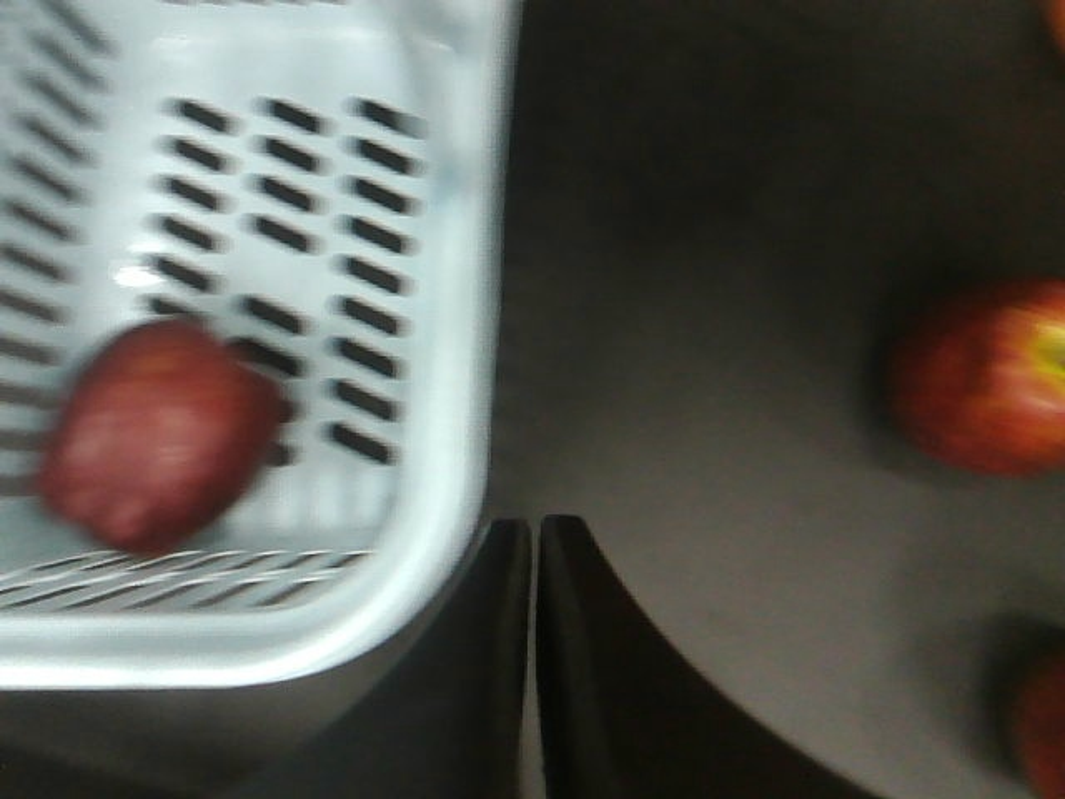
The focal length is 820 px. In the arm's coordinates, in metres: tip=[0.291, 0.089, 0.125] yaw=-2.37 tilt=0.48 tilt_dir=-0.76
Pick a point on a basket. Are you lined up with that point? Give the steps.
Basket: at (460, 252)
Going straight down, the gripper lands at: (541, 508)
Gap right in the image ≈ -0.023 m
Gap up in the image ≈ 0.074 m
Image right, in the arm's axes = (cos(yaw), sin(yaw)) = (cos(-2.37), sin(-2.37)) = (-0.717, -0.697)
Image up, in the arm's axes = (-sin(yaw), cos(yaw)) = (0.697, -0.717)
Move = gap right × image right + gap up × image up = -0.023 × (-0.717, -0.697) + 0.074 × (0.697, -0.717) = (0.068, -0.037) m
Goal = tip + move = (0.291, 0.089) + (0.068, -0.037) = (0.359, 0.052) m
Distance to move = √(0.068² + (-0.037)²) = 0.077 m
Lined up (within 0.02 m)? 0.077 ≥ 0.02, so no
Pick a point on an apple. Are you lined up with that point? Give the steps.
Apple: at (157, 433)
Going straight down, the gripper lands at: (541, 508)
Gap right in the image ≈ -0.131 m
Gap up in the image ≈ 0.026 m
Image right, in the arm's axes = (cos(yaw), sin(yaw)) = (cos(-2.37), sin(-2.37)) = (-0.717, -0.697)
Image up, in the arm's axes = (-sin(yaw), cos(yaw)) = (0.697, -0.717)
Move = gap right × image right + gap up × image up = -0.131 × (-0.717, -0.697) + 0.026 × (0.697, -0.717) = (0.112, 0.073) m
Goal = tip + move = (0.291, 0.089) + (0.112, 0.073) = (0.403, 0.162) m
Distance to move = √(0.112² + 0.073²) = 0.134 m
Lined up (within 0.02 m)? 0.134 ≥ 0.02, so no
